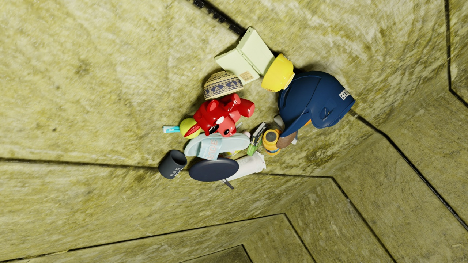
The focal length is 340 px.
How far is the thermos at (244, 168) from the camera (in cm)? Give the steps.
Edge pixels: (225, 179), (265, 162)
Real span across the line of sight ≈ 19.3 cm
Span in the image = √((265 - 225)² + (179 - 162)²) = 43 px
Depth = focal length · real span / span in the image = 340 · 19.3 / 43 = 152.6 cm
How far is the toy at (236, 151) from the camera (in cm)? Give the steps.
Edge pixels: (249, 132), (232, 155)
Real span across the line of sight ≈ 11.2 cm
Span in the image = √((249 - 232)² + (155 - 132)²) = 29 px
Depth = focal length · real span / span in the image = 340 · 11.2 / 29 = 131.3 cm
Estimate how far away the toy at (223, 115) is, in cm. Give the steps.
Edge pixels: (184, 133), (253, 112)
Real span across the line of sight ≈ 21.4 cm
Span in the image = √((253 - 184)² + (133 - 112)²) = 72 px
Depth = focal length · real span / span in the image = 340 · 21.4 / 72 = 101.1 cm
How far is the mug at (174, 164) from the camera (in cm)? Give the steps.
Edge pixels: (182, 152), (162, 175)
Real span across the line of sight ≈ 10.8 cm
Span in the image = √((182 - 162)² + (175 - 152)²) = 30 px
Depth = focal length · real span / span in the image = 340 · 10.8 / 30 = 122.4 cm
